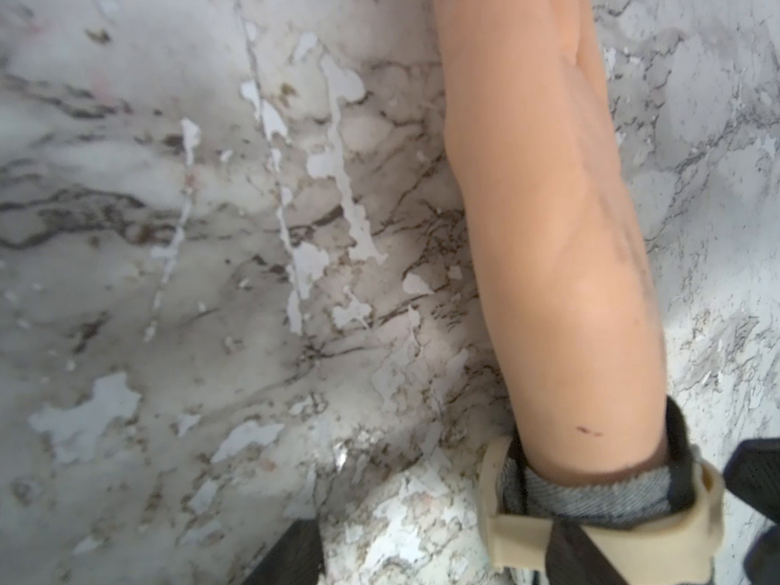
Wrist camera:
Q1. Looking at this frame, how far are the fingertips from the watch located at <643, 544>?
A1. ~2.0 in

